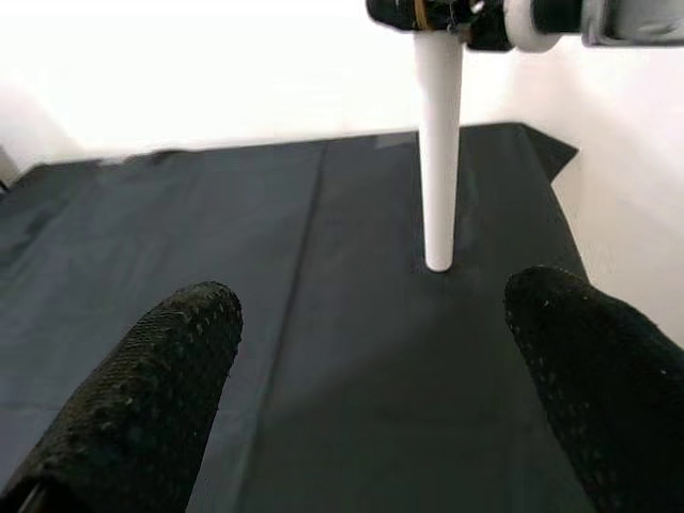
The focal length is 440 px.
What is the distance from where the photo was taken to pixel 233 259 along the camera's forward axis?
1.670 feet

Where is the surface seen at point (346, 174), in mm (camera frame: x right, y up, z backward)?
(-1, 106, -574)

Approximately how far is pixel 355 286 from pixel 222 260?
17.4 cm

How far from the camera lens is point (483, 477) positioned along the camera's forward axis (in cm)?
28.5

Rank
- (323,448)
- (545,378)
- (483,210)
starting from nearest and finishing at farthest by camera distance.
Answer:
(545,378)
(323,448)
(483,210)

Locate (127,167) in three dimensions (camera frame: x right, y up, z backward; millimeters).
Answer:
(-377, 152, -748)

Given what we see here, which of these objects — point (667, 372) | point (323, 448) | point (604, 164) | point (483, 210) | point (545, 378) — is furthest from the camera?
point (604, 164)

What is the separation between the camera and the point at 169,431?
0.065 metres

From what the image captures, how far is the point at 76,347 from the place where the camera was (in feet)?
1.529

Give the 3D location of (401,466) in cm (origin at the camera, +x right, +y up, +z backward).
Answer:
(3.8, -14.7, -30.5)

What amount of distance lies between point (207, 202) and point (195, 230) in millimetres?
57

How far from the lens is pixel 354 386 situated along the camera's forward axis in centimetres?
35.8

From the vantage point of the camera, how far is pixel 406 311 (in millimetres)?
397

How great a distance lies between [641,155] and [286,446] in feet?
2.006

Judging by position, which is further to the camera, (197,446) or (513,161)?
(513,161)

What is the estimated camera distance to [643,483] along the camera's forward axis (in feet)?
0.199

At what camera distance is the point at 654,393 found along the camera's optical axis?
2.38 inches

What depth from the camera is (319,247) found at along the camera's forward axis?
48.8 cm

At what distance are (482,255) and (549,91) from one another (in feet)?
0.981

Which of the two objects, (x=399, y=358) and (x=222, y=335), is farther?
(x=399, y=358)

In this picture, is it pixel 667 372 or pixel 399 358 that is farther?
pixel 399 358

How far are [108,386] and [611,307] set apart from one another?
0.081 meters

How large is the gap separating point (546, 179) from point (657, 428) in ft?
1.527
